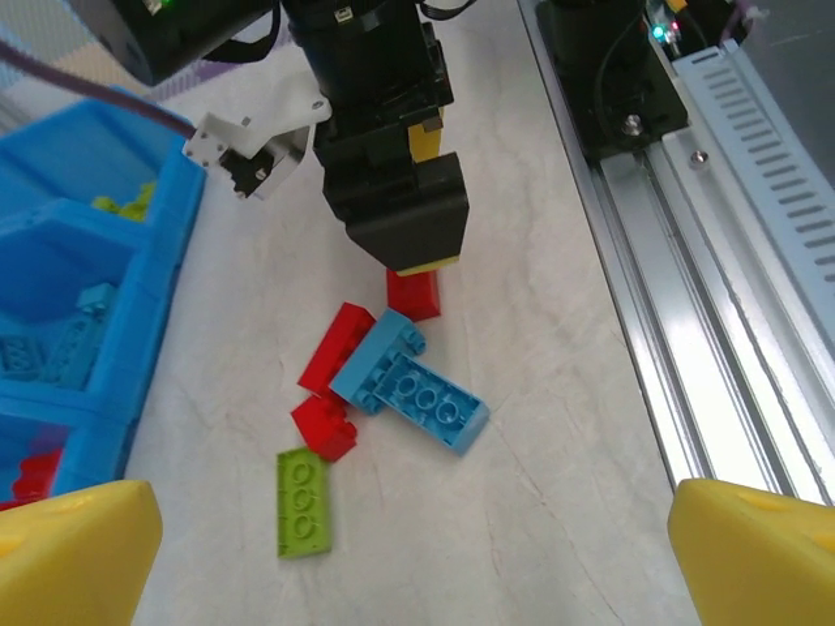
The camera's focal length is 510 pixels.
- Would a 0.6 m advance along the gripper axis move the fingertips beyond the level of the bin at (170, 274)?
1. Yes
2. No
- 1. Yes
- If we want the gripper closer to the metal rail at (732, 262), do we nudge it right or left?
1. right
2. left
- 1. right
- Looking at the metal rail at (732, 262), would the bin at (170, 274) have to come closer to the camera or go farther from it to end up there?
1. closer
2. farther
- 1. closer
- Horizontally in the photo, is the path from the bin at (170, 274) to the metal rail at (732, 262) to the right or to the left?
1. right
2. left
- 1. right
